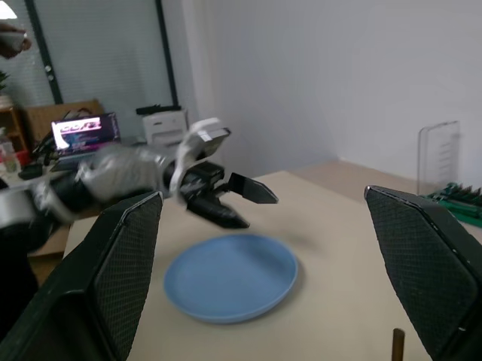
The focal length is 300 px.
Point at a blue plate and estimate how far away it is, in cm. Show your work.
Position in the image: (230, 278)
Opposite edges: (164, 279), (295, 279)
Span in pixels = 295 - 164 = 131 px
Physical span ≈ 18.1 cm
Depth = focal length × physical span / span in pixels = 300 × 18.1 / 131 = 41.5 cm
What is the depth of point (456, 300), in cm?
6.1
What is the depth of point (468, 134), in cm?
60.6
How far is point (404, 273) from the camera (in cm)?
8.0
